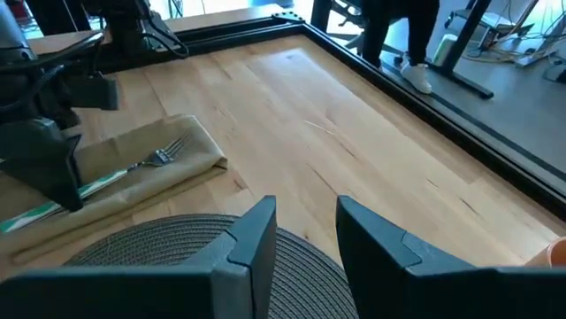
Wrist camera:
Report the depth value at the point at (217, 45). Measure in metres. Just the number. 0.583
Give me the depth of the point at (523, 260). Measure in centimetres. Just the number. 31.8
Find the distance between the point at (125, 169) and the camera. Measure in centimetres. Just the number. 34.7
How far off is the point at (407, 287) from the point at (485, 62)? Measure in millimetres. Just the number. 3262
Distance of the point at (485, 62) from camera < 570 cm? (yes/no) Yes
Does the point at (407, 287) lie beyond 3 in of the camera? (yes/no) No
